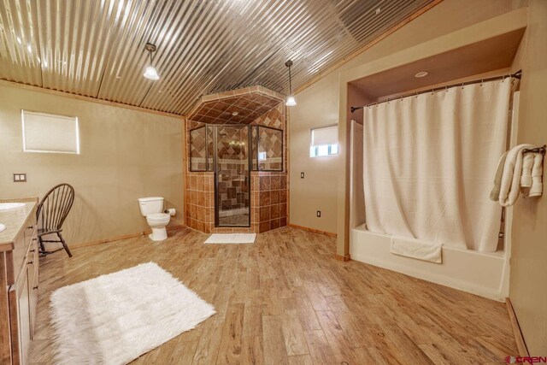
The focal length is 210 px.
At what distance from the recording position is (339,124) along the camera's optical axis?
2.53m

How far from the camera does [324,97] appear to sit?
361 centimetres

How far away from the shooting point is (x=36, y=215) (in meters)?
2.26

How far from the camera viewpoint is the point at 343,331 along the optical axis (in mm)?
1422

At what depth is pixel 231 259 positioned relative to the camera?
8.60 feet

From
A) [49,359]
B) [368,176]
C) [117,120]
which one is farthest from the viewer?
[117,120]

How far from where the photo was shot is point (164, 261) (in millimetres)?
2531

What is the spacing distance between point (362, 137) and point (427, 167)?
2.79 feet

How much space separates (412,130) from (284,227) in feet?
8.86

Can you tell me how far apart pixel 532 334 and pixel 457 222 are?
0.96 meters

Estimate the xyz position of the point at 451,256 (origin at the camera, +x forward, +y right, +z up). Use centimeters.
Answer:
(195, 168, -70)

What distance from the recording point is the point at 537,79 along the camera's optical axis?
128 centimetres

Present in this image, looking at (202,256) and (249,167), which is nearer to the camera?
(202,256)

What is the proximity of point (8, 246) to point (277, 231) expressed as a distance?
328 centimetres

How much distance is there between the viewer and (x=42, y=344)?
4.30ft

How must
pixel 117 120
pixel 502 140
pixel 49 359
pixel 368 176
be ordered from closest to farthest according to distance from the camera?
1. pixel 49 359
2. pixel 502 140
3. pixel 368 176
4. pixel 117 120

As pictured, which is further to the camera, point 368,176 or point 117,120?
point 117,120

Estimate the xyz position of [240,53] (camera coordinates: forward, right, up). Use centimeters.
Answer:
(269, -43, 168)

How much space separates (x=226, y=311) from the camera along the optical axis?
1626mm

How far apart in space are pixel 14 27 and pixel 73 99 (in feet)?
3.67

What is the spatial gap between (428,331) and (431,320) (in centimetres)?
15

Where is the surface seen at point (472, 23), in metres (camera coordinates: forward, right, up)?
(2.23, 2.15, 1.72)

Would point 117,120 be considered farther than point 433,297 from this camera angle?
Yes
